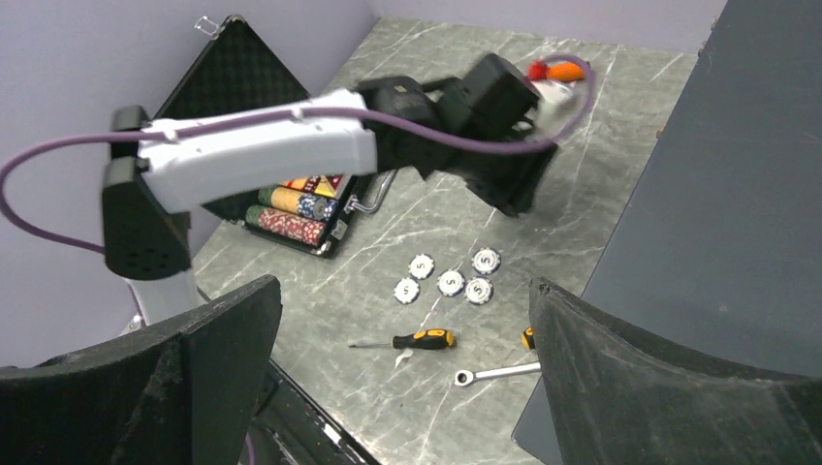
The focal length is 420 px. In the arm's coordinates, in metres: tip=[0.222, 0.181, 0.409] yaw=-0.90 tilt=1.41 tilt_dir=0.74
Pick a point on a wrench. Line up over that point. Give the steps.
Wrench: pixel (466, 377)
Going straight down, the gripper lands at: (555, 414)
Error right in the image ~ -0.100 m
Error up in the image ~ 0.048 m
Image right, in the arm's axes = (cos(yaw), sin(yaw)) = (cos(-0.90), sin(-0.90)) = (0.622, -0.783)
Image up, in the arm's axes = (-sin(yaw), cos(yaw)) = (0.783, 0.622)
Move = error right * image right + error up * image up = -0.100 * (0.622, -0.783) + 0.048 * (0.783, 0.622) = (-0.025, 0.108) m
Target = tip + move = (0.222, 0.181) + (-0.025, 0.108) = (0.197, 0.289) m
Distance to move = sqrt((-0.025)**2 + 0.108**2) = 0.111 m
Lined up to begin with (within 0.02 m)? 0.111 >= 0.02, so no
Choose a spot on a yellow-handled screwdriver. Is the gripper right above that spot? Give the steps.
Yellow-handled screwdriver: pixel (432, 339)
Going straight down, the gripper lands at: (555, 414)
Error right in the image ~ -0.135 m
Error up in the image ~ 0.092 m
Image right, in the arm's axes = (cos(yaw), sin(yaw)) = (cos(-0.90), sin(-0.90)) = (0.622, -0.783)
Image up, in the arm's axes = (-sin(yaw), cos(yaw)) = (0.783, 0.622)
Move = error right * image right + error up * image up = -0.135 * (0.622, -0.783) + 0.092 * (0.783, 0.622) = (-0.012, 0.163) m
Target = tip + move = (0.222, 0.181) + (-0.012, 0.163) = (0.210, 0.344) m
Distance to move = sqrt((-0.012)**2 + 0.163**2) = 0.163 m
Lined up (within 0.02 m)? 0.163 >= 0.02, so no
